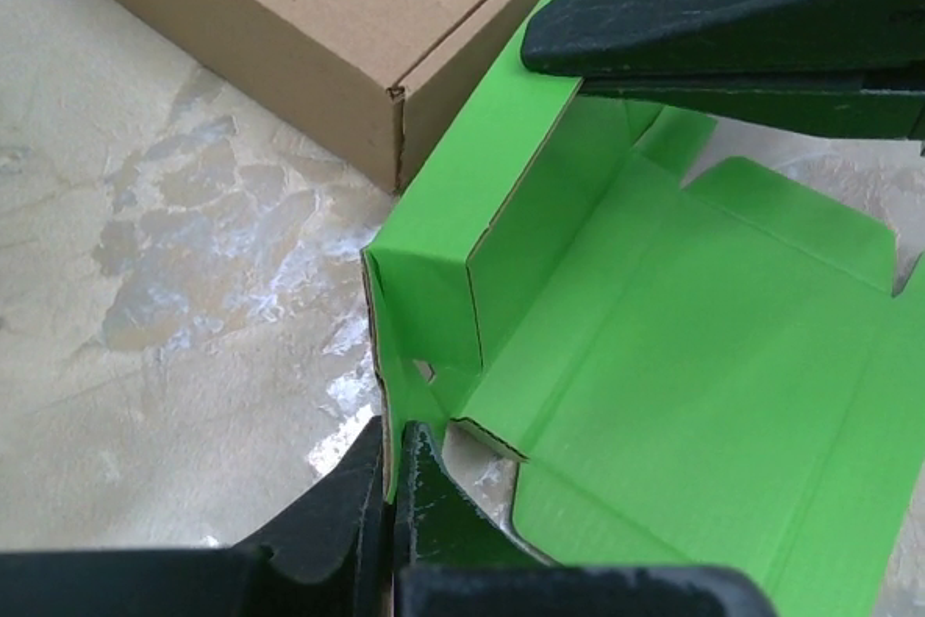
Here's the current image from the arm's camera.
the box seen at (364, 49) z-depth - 16.7cm
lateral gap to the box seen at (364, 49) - 1.1cm left
